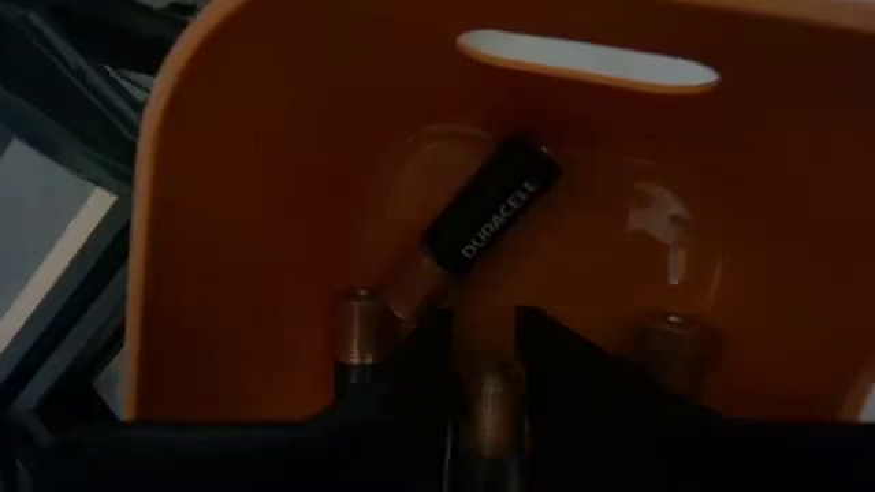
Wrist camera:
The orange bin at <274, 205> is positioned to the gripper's left.
